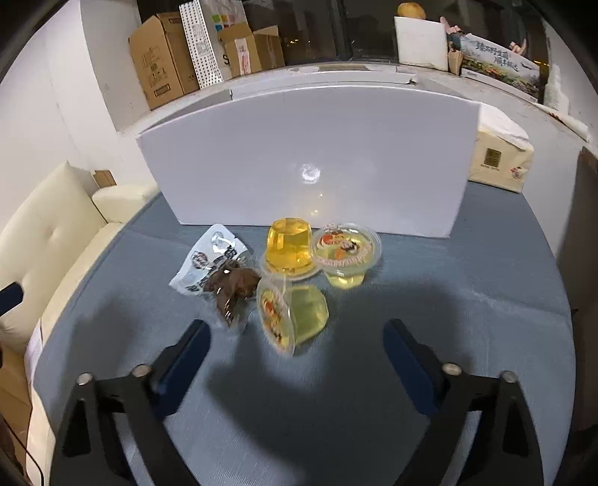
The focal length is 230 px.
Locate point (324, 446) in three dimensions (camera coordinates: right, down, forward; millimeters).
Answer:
(16, 101, 93)

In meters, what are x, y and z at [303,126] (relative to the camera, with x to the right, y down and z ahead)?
(0.006, -0.085, 0.131)

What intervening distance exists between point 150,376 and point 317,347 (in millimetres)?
97

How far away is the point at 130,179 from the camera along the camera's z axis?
762mm

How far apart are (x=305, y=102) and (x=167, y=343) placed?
193 mm

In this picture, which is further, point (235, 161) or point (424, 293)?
point (235, 161)

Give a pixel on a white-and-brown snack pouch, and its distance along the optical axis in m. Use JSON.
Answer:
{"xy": [214, 266], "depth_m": 0.180}

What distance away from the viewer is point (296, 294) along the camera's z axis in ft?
0.40

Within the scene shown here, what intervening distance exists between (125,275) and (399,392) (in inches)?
10.91

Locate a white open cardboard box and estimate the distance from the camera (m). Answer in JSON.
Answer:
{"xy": [307, 157], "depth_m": 0.149}

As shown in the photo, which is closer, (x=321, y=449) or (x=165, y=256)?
(x=321, y=449)

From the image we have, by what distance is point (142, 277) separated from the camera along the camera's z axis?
201 millimetres

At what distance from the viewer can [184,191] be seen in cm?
20.3

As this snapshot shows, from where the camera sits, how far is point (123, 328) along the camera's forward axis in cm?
16.2

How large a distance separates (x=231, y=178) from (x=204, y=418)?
180 mm

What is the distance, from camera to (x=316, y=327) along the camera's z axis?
12.4 cm

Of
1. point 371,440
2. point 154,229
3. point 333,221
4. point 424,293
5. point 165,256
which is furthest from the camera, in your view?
point 154,229

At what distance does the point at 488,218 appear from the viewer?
176 millimetres

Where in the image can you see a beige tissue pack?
(497, 161)

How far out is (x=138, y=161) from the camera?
655mm
